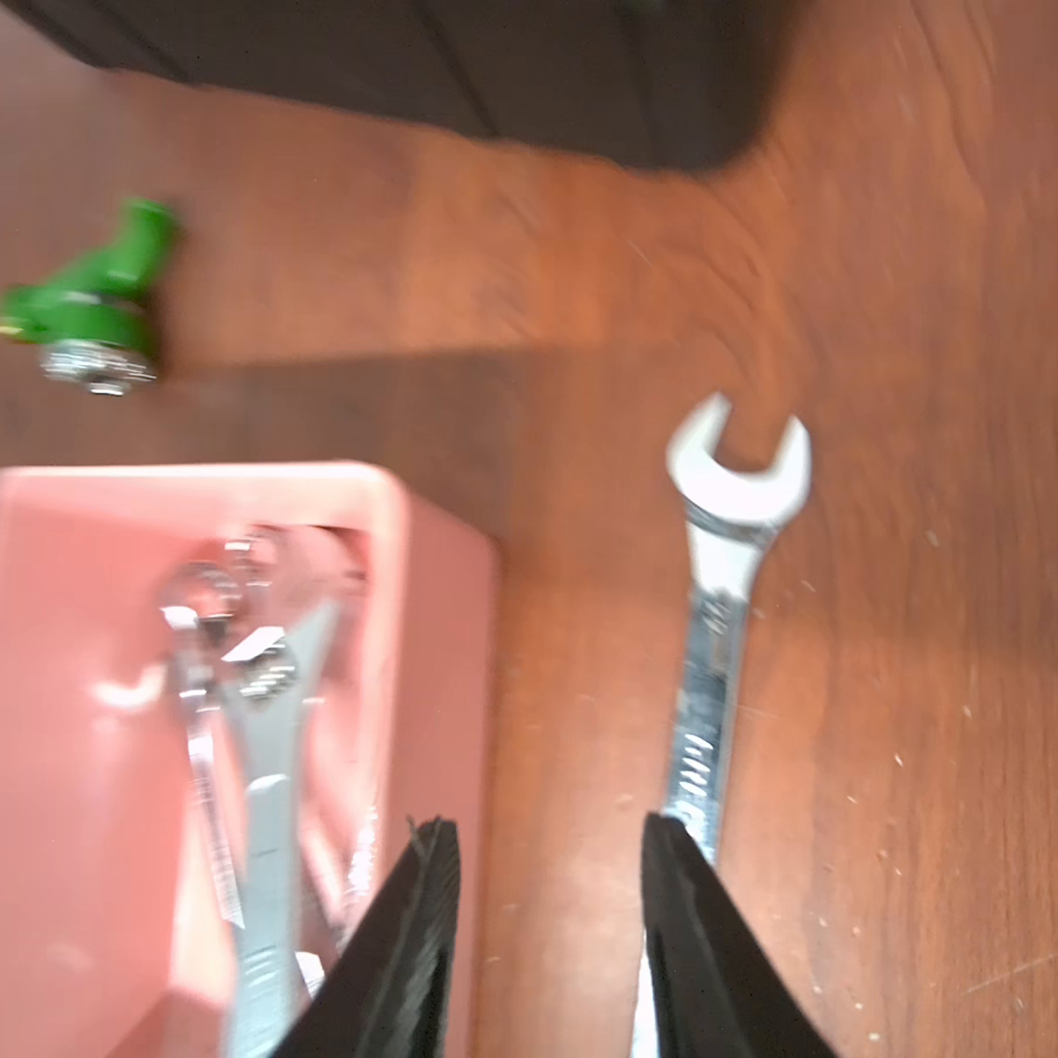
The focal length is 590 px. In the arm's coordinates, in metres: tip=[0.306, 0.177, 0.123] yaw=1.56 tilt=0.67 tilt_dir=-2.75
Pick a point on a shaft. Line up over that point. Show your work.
Shaft: at (713, 658)
Spot straight below the gripper: (663, 734)
Gap right in the picture ≈ 0.017 m
Gap up in the picture ≈ 0.024 m
Picture right, in the arm's axes = (cos(yaw), sin(yaw)) = (cos(1.56), sin(1.56)) = (0.011, 1.000)
Picture up, in the arm's axes = (-sin(yaw), cos(yaw)) = (-1.000, 0.011)
Move = gap right × picture right + gap up × picture up = 0.017 × (0.011, 1.000) + 0.024 × (-1.000, 0.011) = (-0.024, 0.017) m
New position = tip + move = (0.306, 0.177) + (-0.024, 0.017) = (0.282, 0.194) m
Distance to move = √((-0.024)² + 0.017²) = 0.029 m
Lined up before the move (within 0.02 m)? 0.029 ≥ 0.02, so no
